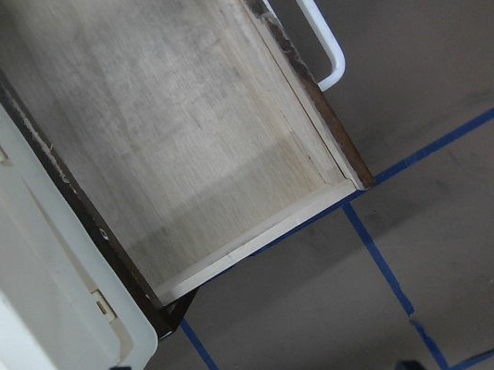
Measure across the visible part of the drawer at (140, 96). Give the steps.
True size ~ 18.5 cm
Endpoints: (40, 158), (271, 17)
Apparent size = sqrt((271 - 40)**2 + (158 - 17)**2) = 271 px
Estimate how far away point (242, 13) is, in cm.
31.7
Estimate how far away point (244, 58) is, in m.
0.361
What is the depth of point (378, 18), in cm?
44.0
